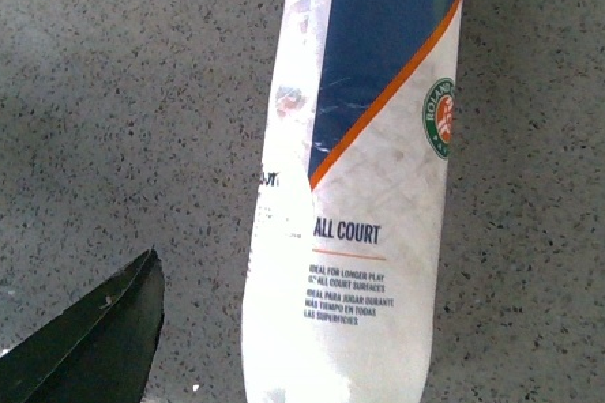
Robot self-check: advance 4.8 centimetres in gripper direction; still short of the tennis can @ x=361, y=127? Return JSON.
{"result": true}
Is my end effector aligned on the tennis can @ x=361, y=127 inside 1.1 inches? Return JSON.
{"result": true}
